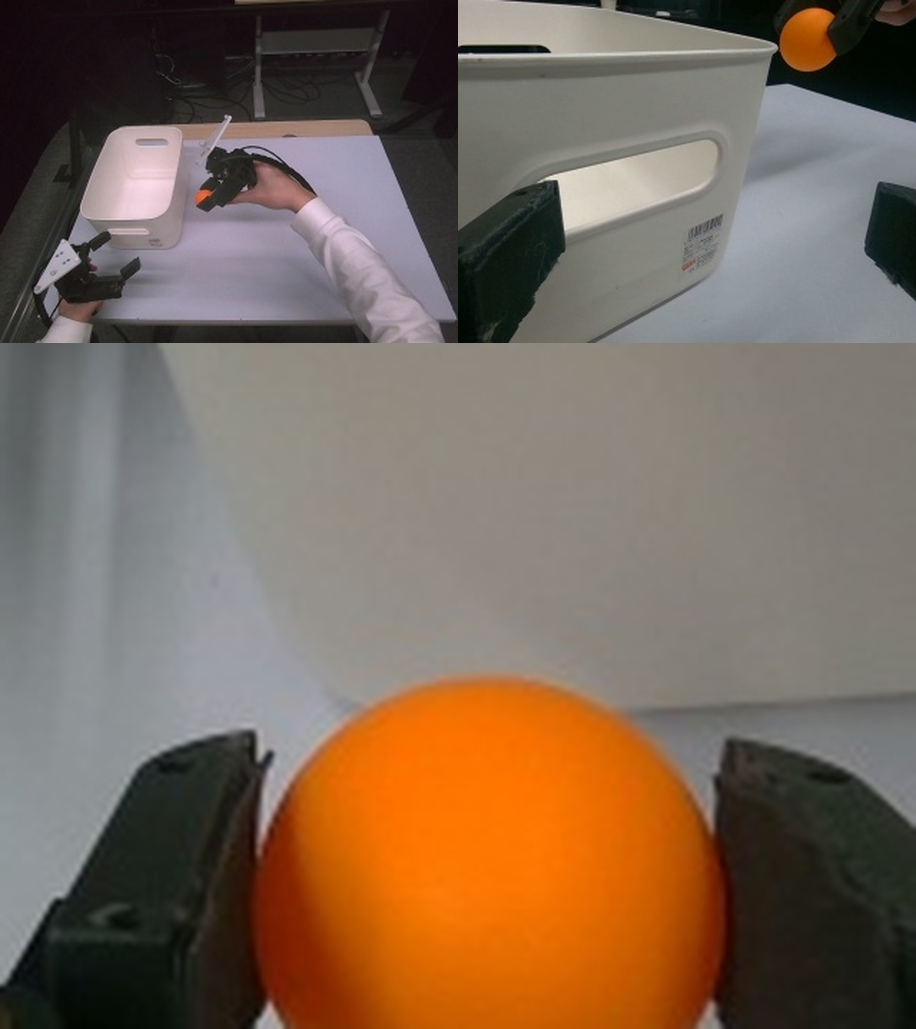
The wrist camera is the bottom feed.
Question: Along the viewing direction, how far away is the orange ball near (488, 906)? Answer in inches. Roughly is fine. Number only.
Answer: 3

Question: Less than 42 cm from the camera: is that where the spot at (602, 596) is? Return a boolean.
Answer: true

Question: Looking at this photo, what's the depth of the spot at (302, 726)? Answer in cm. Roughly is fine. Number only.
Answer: 27

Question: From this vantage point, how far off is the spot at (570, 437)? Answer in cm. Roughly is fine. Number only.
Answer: 16

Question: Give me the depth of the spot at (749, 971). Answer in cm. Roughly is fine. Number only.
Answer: 9

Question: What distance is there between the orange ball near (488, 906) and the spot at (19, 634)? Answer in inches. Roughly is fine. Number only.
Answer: 9

